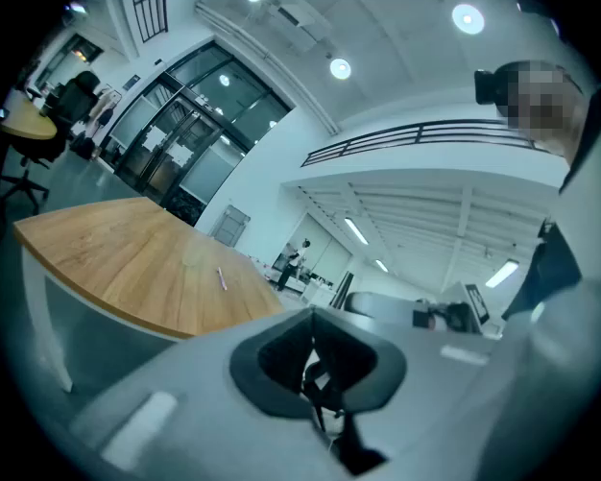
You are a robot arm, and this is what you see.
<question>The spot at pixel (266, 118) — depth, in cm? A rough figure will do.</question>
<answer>roughly 315 centimetres</answer>
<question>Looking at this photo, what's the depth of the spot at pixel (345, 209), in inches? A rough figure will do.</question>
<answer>roughly 137 inches</answer>
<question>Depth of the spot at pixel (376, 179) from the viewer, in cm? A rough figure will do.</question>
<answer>roughly 159 centimetres</answer>
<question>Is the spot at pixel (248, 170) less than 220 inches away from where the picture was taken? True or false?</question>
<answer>true</answer>
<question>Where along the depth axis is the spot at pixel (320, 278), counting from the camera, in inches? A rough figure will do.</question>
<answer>roughly 206 inches</answer>
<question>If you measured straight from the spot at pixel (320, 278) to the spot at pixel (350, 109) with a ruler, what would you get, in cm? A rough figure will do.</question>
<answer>roughly 542 centimetres</answer>
